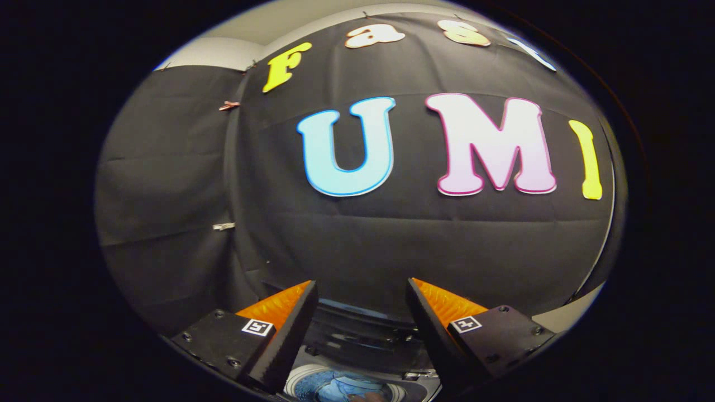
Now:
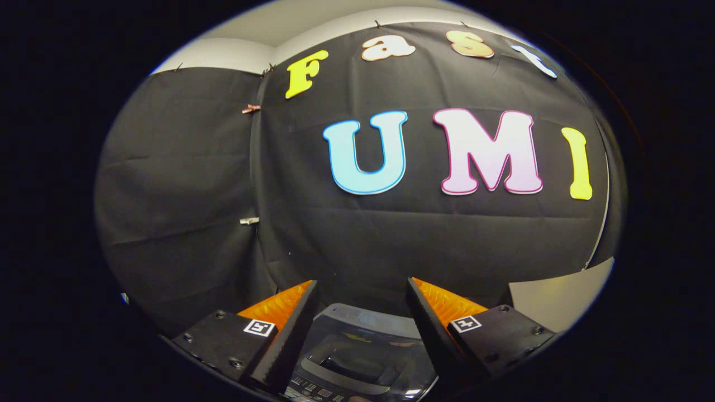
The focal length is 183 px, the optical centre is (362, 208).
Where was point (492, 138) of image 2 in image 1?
[498, 127]
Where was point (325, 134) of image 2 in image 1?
[299, 127]
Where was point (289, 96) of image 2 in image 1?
[266, 90]
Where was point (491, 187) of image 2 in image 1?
[500, 186]
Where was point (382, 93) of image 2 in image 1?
[366, 79]
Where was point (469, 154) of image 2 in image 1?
[472, 145]
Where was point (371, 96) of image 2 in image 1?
[353, 83]
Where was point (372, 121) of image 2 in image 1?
[352, 110]
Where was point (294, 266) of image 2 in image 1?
[273, 275]
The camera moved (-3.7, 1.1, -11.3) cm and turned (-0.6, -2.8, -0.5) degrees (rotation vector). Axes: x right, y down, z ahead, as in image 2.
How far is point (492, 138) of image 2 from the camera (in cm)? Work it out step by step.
In image 1: (498, 127)
Lens distortion: too large to triangulate
Depth: about 42.9 cm
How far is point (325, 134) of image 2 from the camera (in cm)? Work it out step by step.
In image 1: (299, 127)
Lens distortion: too large to triangulate
Depth: about 69.3 cm
